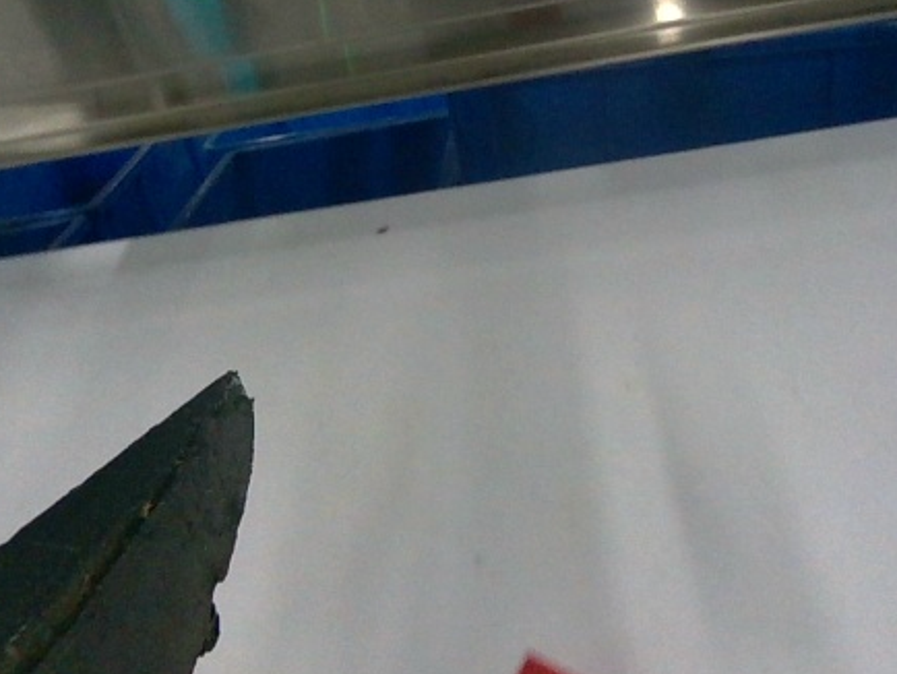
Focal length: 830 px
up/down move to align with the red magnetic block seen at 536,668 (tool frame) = down 6 inches
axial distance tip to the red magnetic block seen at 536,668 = 2 inches
